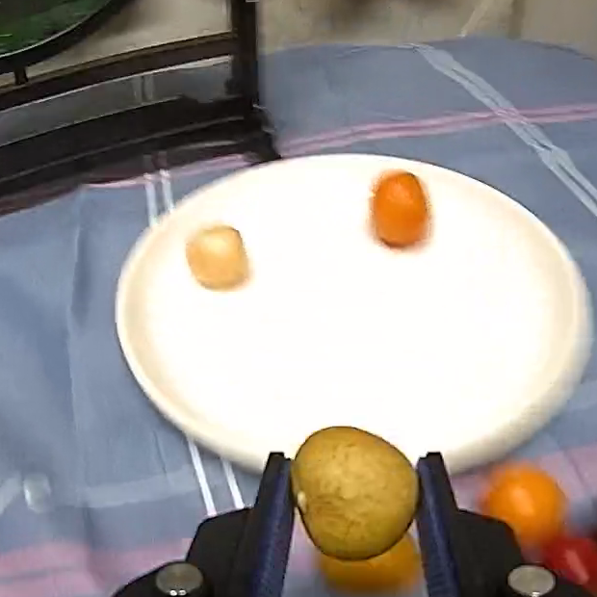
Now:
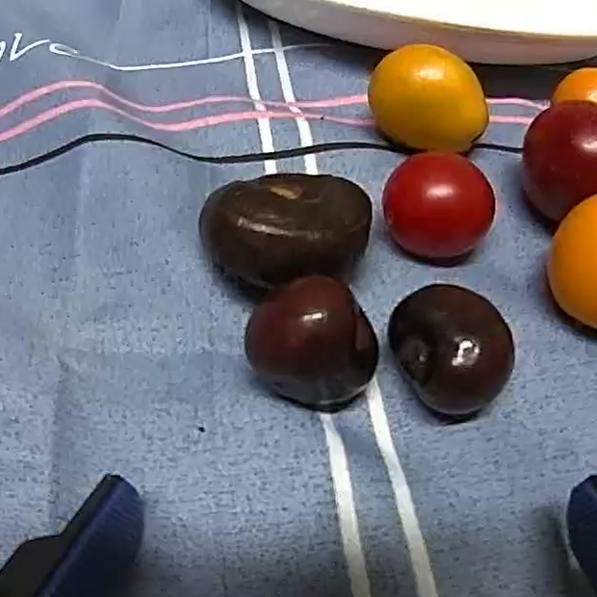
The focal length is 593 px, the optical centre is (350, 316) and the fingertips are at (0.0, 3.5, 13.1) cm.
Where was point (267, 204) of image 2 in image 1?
out of view
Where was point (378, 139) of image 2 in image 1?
[330, 589]
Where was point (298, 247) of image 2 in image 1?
out of view
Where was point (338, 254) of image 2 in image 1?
out of view
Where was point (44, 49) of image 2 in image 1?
[21, 502]
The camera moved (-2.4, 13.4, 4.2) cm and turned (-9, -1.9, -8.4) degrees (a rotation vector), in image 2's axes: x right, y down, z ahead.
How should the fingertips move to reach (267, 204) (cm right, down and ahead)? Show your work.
Match in image 1: out of view, so can't triangulate
Depth ≈ 14.1 cm
Right of the camera = (x - centre x) · depth / focal length = (267 - 350) · 14.1 / 593 = -2.0 cm
Down from the camera = (y - centre y) · depth / focal length = (204 - 316) · 14.1 / 593 = -2.7 cm
From the fingertips = (right, down, depth) - fingertips = (-2.0, -2.7, 14.1) - (0.0, 3.5, 13.1) = (-2.0, -6.2, 1.0) cm
Between the fingers? no
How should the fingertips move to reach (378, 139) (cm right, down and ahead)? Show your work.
Match in image 1: (330, 589)
Lens distortion: too large to triangulate
Depth ≈ 20.2 cm
Right of the camera ≈ 1.0 cm
Down from the camera ≈ -6.2 cm
From the fingertips = (right, down, depth) - fingertips = (1.0, -6.2, 20.2) - (0.0, 3.5, 13.1) = (1.0, -9.7, 7.1) cm
Between the fingers? no
